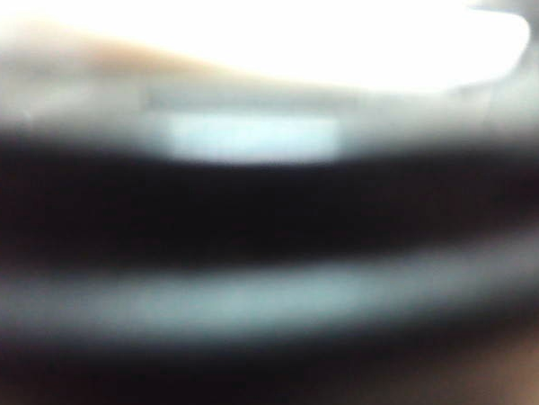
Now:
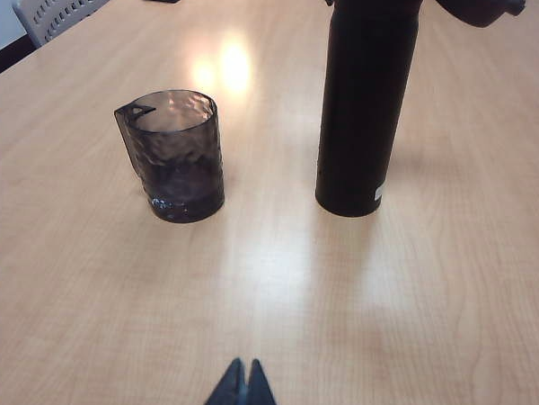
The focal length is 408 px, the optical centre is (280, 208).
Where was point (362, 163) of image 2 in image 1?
out of view
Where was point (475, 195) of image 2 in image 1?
out of view
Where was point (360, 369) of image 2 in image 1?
out of view
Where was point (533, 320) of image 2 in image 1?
out of view
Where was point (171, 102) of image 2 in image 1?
out of view
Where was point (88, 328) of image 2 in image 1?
out of view
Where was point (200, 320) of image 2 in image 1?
out of view
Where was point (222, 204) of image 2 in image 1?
out of view
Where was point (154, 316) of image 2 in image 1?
out of view
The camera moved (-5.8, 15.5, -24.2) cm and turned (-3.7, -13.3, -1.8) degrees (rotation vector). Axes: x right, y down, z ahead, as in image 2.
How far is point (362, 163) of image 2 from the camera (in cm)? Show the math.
In image 1: out of view, so can't triangulate
Estimated depth ~ 34.1 cm
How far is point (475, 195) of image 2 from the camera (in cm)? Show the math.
In image 1: out of view, so can't triangulate
Estimated depth ~ 40.4 cm
